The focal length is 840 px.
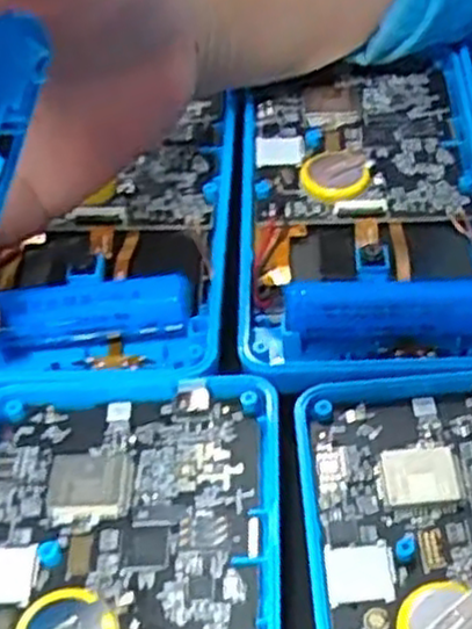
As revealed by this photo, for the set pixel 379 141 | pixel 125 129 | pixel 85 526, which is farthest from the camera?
pixel 379 141

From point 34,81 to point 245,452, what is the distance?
0.288 feet

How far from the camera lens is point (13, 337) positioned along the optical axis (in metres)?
0.22

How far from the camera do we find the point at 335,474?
19.1 cm

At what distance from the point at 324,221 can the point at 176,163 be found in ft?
0.17

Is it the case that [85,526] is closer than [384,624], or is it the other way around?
[384,624]

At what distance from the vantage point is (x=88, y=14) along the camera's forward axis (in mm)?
193

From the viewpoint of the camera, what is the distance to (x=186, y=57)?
233 millimetres

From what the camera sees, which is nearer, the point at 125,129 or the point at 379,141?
the point at 125,129

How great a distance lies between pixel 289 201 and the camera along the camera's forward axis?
0.832 feet

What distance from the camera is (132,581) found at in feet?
0.58

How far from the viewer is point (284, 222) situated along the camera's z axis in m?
0.25

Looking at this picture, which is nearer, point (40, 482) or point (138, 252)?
point (40, 482)

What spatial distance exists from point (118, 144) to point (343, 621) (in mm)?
137

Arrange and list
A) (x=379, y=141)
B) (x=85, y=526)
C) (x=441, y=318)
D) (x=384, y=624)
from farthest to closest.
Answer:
1. (x=379, y=141)
2. (x=441, y=318)
3. (x=85, y=526)
4. (x=384, y=624)

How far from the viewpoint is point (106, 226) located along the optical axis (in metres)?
0.25

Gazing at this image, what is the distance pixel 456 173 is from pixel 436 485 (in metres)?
0.11

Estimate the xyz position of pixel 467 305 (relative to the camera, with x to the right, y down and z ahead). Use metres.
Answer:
(0.059, -0.002, 0.212)

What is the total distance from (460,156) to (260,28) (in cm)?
6.9

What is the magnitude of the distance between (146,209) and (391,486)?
0.12 meters

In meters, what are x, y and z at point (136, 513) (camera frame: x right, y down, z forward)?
(-0.023, 0.045, 0.189)

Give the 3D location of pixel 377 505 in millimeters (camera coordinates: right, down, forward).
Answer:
(31, 42, 183)

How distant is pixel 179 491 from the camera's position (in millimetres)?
192
